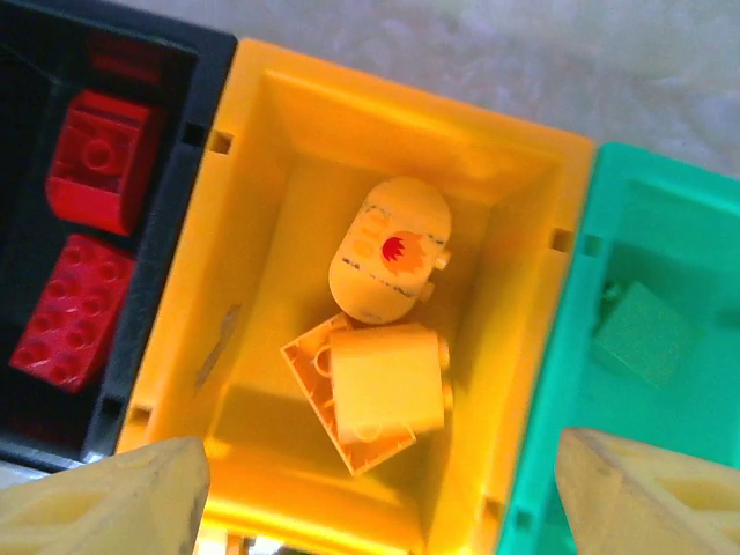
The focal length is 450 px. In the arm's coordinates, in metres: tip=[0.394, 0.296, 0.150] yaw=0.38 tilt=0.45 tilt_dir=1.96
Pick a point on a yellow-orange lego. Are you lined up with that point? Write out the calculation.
Yellow-orange lego: pixel (386, 369)
Where the gripper would land: (381, 384)
Error right in the picture ≈ 0.002 m
Error up in the picture ≈ 0.005 m
Picture right, in the arm's axes = (cos(yaw), sin(yaw)) = (cos(0.38), sin(0.38)) = (0.929, 0.371)
Picture up, in the arm's axes = (-sin(yaw), cos(yaw)) = (-0.371, 0.929)
Move = error right × picture right + error up × picture up = 0.002 × (0.929, 0.371) + 0.005 × (-0.371, 0.929) = (0.000, 0.005) m
Goal = tip + move = (0.394, 0.296) + (0.000, 0.005) = (0.394, 0.301) m
Length of the move = √(0.000² + 0.005²) = 0.005 m
Lined up (within 0.02 m)? 0.005 < 0.02, so yes
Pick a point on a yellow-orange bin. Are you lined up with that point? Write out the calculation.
Yellow-orange bin: pixel (309, 132)
Where the gripper would land: (381, 384)
Error right in the picture ≈ -0.027 m
Error up in the picture ≈ 0.097 m
Picture right, in the arm's axes = (cos(yaw), sin(yaw)) = (cos(0.38), sin(0.38)) = (0.929, 0.371)
Picture up, in the arm's axes = (-sin(yaw), cos(yaw)) = (-0.371, 0.929)
Move = error right × picture right + error up × picture up = -0.027 × (0.929, 0.371) + 0.097 × (-0.371, 0.929) = (-0.061, 0.080) m
Goal = tip + move = (0.394, 0.296) + (-0.061, 0.080) = (0.333, 0.376) m
Length of the move = √((-0.061)² + 0.080²) = 0.101 m
Lined up (within 0.02 m)? 0.101 ≥ 0.02, so no
